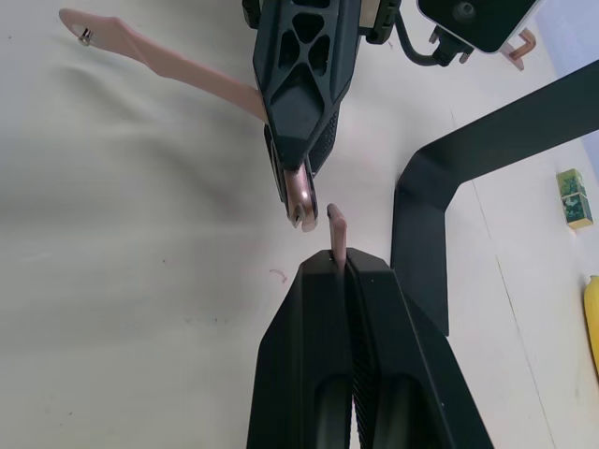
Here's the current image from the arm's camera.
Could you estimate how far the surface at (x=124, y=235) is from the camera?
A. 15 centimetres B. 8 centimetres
A. 15 centimetres
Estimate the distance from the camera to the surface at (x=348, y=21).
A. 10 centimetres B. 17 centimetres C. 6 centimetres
A. 10 centimetres
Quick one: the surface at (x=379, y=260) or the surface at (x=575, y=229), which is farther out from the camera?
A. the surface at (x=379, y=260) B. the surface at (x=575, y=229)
B. the surface at (x=575, y=229)
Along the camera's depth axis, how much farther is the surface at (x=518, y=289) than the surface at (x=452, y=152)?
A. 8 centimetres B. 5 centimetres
A. 8 centimetres
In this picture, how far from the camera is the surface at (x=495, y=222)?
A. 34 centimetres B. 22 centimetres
A. 34 centimetres
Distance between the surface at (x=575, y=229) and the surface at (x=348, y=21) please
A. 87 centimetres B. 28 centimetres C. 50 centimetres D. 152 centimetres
C. 50 centimetres
